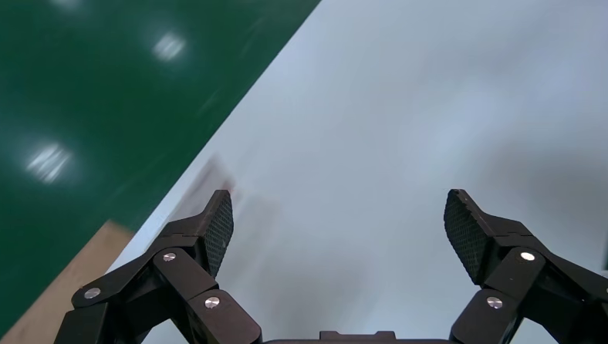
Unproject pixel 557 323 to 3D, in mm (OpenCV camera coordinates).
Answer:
(76, 46, 97)

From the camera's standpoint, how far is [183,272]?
9.9 centimetres

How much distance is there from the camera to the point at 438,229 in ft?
1.280

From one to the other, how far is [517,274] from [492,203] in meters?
0.352

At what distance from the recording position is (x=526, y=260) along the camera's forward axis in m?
0.100

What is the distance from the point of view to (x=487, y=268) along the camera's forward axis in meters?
0.122

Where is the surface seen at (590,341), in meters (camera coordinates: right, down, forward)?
(0.077, 0.046, 0.087)

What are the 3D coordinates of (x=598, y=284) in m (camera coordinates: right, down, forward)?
(0.084, 0.032, 0.092)

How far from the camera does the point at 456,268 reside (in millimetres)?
372

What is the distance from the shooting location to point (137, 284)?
10.2cm

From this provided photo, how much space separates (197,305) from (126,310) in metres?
0.027

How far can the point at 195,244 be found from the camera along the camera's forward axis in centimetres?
11.7

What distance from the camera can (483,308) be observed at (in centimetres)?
8.0

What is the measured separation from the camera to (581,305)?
0.297 feet
